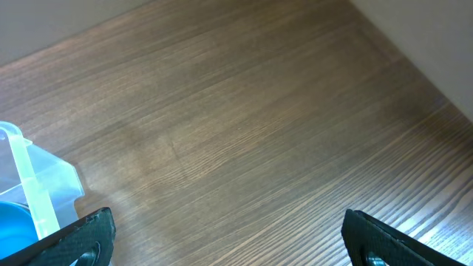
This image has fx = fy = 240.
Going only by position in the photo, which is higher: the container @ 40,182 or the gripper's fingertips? the container @ 40,182
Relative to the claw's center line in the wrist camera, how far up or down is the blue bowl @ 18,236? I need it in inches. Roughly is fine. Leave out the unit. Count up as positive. -8
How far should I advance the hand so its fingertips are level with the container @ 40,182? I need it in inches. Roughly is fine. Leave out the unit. 6
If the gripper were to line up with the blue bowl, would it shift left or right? left
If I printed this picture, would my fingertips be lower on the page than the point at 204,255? no
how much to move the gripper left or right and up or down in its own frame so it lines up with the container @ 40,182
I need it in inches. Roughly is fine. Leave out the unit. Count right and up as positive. -9, -4
